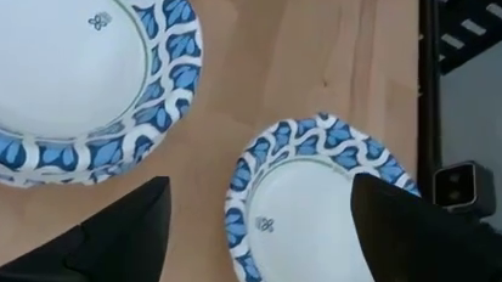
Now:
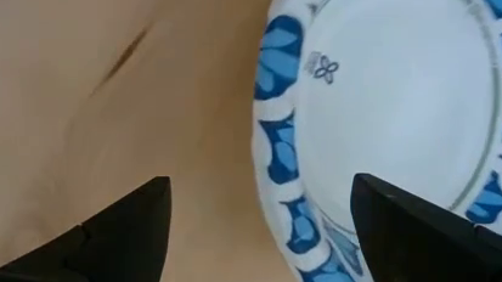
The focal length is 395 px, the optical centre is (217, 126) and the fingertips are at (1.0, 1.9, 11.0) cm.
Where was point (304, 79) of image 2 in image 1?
[255, 233]
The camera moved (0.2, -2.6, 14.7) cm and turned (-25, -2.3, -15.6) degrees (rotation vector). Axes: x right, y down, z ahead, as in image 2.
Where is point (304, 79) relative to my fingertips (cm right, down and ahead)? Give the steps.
Same point in image 1: (255, 233)
Lens distortion: small
With the camera's turn undone = (255, 233) rotated by (25, 2.3, 15.6) degrees = (264, 68)
Shift in x = 264 - 304 = -40 px
Pixels from centre = 264 - 217 = 47 px
Depth = (focal length * move right - pixels from centre * move ahead) / shift = (395 * 0.2 - 47 * 14.7) / (-40) = (79 - 690.9) / (-40) = -611.9 / (-40) = 15.3 cm
Right of the camera = (x - centre x) * depth / focal length = (304 - 217) * 15.3 / 395 = 3.4 cm
Down from the camera = (y - centre y) * depth / focal length = (79 - 126) * 15.3 / 395 = -1.8 cm
From the fingertips = (right, down, depth) - fingertips = (3.4, -1.8, 15.3) - (1.0, 1.9, 11.0) = (2.4, -3.7, 4.3) cm
Would closing now pinch that exact spot? no
